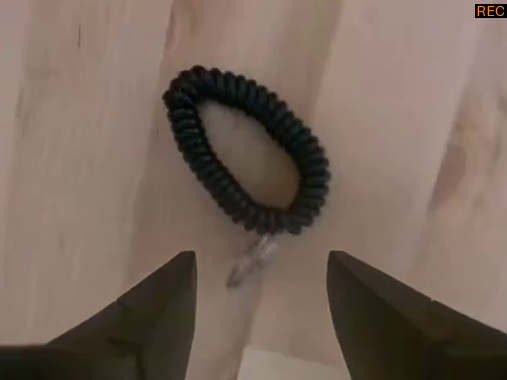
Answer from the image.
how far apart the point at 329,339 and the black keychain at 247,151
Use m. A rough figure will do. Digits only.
0.07
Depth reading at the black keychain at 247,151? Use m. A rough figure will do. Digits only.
0.13
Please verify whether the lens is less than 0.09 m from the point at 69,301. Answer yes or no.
No.
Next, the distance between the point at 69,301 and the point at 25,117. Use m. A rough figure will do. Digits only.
0.07
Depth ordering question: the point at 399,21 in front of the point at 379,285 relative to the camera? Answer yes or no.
No.
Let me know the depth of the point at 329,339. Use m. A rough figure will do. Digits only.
0.13
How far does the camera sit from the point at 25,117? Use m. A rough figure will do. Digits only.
0.13
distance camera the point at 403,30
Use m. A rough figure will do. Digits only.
0.12
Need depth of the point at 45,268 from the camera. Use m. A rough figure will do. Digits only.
0.13
